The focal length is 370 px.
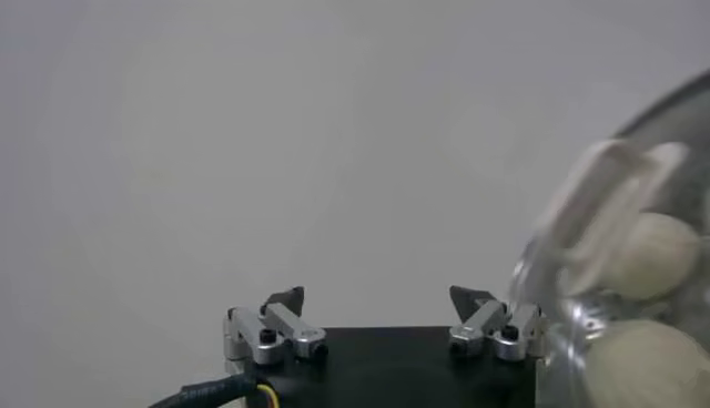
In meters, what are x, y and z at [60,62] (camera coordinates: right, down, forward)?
(-0.433, -0.210, 0.524)

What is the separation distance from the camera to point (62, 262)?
527 mm

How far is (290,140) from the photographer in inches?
19.74

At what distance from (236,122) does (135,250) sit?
0.235 metres

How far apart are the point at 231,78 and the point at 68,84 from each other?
24.5 cm

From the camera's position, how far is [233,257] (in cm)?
50.9

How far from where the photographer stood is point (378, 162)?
19.38 inches

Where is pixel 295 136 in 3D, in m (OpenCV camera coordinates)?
(-0.086, -0.097, 0.501)

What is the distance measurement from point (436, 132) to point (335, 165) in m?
0.142

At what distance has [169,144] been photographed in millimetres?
515

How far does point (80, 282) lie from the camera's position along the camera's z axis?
52.6cm

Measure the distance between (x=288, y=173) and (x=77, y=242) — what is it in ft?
1.084

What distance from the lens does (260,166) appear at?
19.89 inches

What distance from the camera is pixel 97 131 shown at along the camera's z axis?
52.2cm
